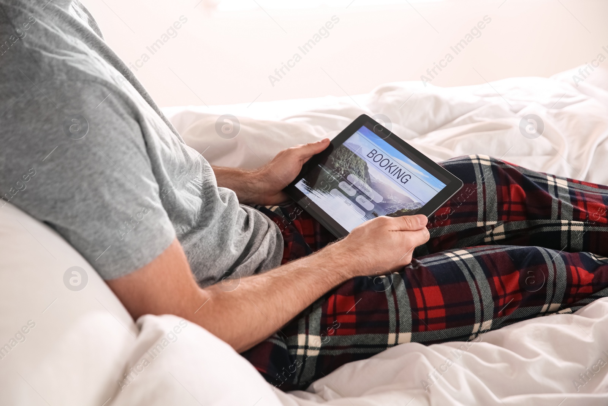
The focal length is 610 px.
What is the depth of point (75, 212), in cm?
67.0
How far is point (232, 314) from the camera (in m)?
0.776
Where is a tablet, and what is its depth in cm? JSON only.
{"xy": [369, 179], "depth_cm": 98.0}
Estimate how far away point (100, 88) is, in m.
0.684
